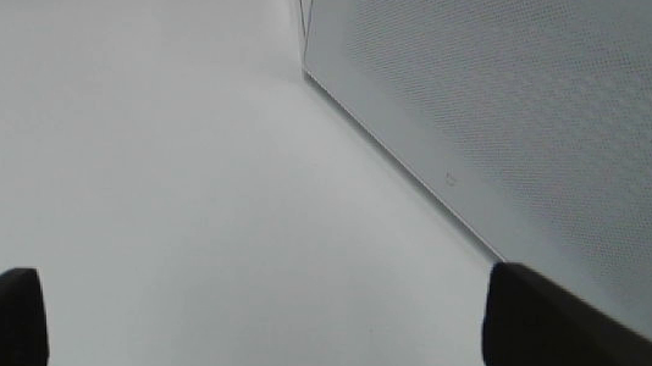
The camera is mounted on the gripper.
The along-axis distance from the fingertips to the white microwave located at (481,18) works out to 10.1 in.
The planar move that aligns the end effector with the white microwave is 5.1 in right and 0.8 in up.
